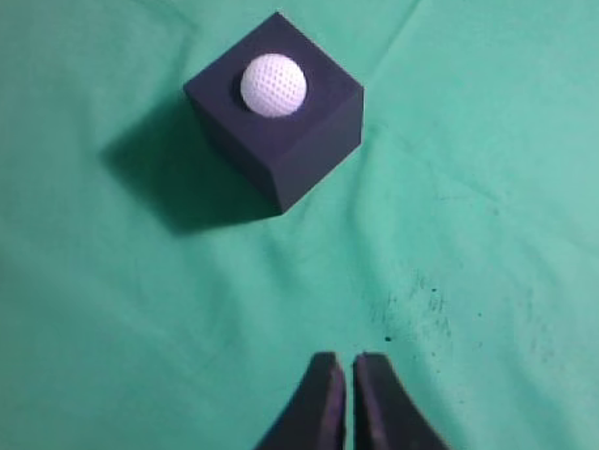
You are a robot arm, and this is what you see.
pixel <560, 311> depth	43 centimeters
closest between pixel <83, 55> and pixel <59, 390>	Pixel <59, 390>
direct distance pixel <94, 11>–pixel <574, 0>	39 centimeters
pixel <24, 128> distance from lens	50 centimeters
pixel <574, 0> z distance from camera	51 centimeters
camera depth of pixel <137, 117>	50 centimeters
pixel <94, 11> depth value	54 centimeters
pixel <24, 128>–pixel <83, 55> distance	7 centimeters
